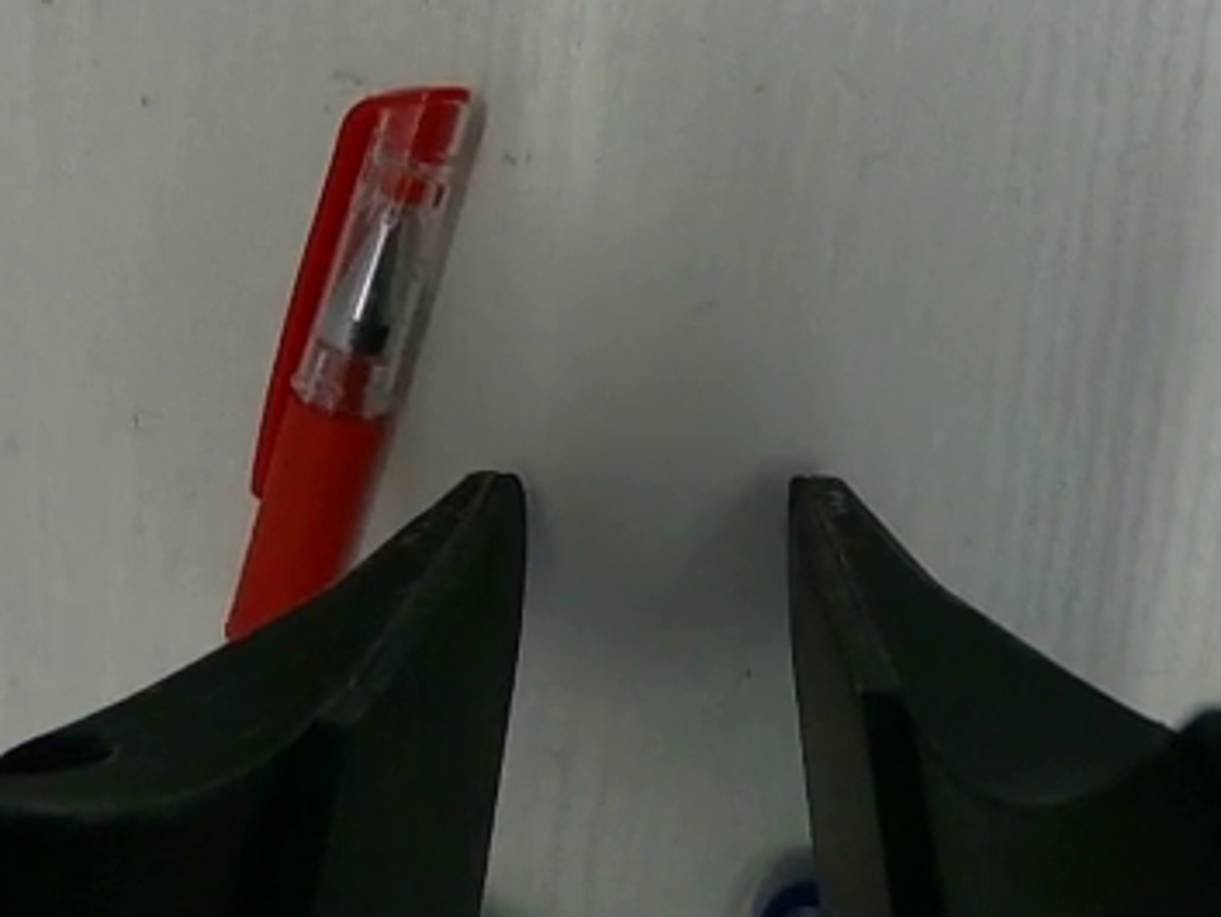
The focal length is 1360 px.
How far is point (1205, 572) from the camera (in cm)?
15.1
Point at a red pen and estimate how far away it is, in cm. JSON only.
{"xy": [375, 243], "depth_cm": 14.1}
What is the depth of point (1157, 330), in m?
0.15
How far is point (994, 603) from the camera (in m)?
0.15
